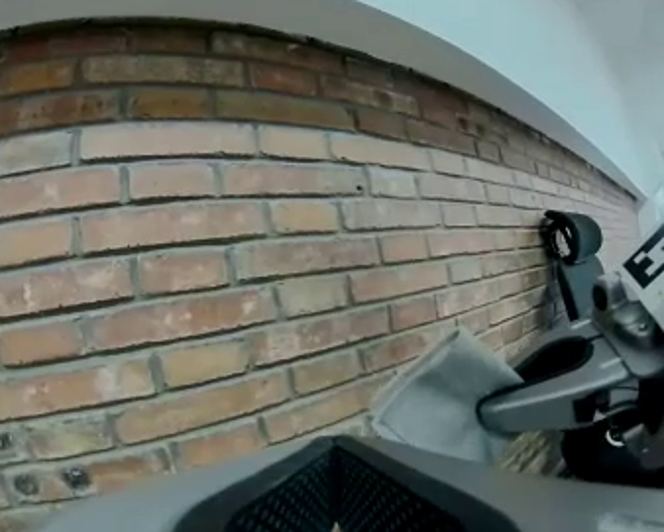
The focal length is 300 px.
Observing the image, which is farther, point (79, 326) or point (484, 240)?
point (484, 240)

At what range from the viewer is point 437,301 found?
1.821ft

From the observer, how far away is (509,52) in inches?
22.65

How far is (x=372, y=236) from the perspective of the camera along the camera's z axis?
49.4 cm

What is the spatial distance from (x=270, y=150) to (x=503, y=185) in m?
0.634

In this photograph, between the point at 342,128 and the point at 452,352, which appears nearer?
the point at 452,352

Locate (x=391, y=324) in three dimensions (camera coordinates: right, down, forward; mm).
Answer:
(104, 100, 496)

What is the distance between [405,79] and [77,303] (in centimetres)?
70.3

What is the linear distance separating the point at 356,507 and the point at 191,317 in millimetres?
323

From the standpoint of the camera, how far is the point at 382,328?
1.586ft

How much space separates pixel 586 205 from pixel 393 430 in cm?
153.1

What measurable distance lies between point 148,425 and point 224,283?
20.6 centimetres

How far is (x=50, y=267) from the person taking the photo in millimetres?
266

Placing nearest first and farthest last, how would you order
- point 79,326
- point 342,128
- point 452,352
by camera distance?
point 452,352
point 79,326
point 342,128

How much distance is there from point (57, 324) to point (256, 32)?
0.520m

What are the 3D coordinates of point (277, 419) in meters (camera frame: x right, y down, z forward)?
(-0.076, 0.216, 0.380)

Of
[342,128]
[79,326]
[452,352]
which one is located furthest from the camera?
[342,128]

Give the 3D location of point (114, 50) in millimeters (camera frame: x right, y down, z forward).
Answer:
(-301, -315, 314)

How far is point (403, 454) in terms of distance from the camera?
0.277 feet

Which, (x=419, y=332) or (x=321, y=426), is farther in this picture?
(x=419, y=332)

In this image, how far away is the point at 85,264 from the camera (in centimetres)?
28.7

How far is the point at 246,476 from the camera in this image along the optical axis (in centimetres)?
6.6

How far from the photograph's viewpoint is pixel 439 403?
0.196 metres
